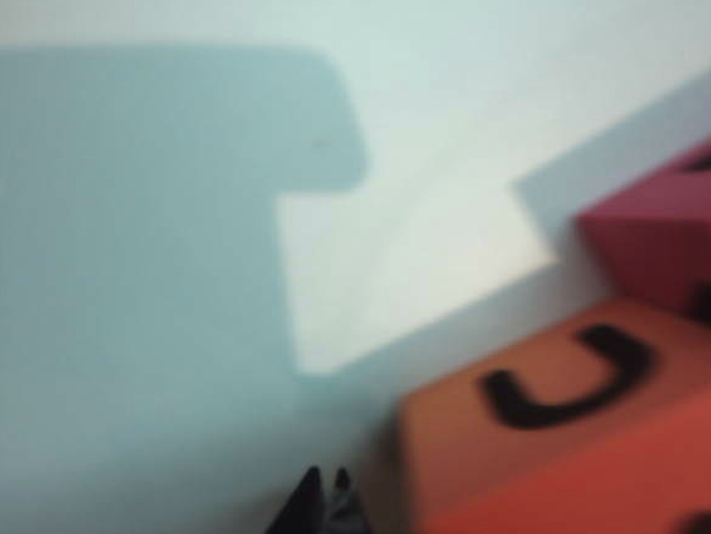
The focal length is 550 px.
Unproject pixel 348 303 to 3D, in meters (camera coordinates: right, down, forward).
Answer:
(-0.001, 0.008, 0.117)

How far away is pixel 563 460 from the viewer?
66 millimetres

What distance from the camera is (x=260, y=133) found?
0.115 metres

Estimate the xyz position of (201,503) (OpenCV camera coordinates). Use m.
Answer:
(-0.033, 0.052, 0.124)

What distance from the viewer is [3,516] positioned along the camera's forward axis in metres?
0.128

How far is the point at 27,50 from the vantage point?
4.56 inches

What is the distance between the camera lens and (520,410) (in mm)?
84

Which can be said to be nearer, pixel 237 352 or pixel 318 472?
pixel 318 472

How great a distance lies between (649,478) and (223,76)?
101 millimetres

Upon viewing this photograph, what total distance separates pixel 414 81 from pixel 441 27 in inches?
0.46

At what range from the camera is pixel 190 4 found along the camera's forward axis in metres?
0.113

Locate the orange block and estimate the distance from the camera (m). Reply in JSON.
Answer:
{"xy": [565, 464], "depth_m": 0.066}

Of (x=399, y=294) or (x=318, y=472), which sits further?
(x=399, y=294)

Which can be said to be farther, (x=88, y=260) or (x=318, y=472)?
(x=88, y=260)

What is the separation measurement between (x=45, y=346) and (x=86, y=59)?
0.060 meters

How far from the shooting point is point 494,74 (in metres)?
0.110

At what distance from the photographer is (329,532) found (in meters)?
0.082

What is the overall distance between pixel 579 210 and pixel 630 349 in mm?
37
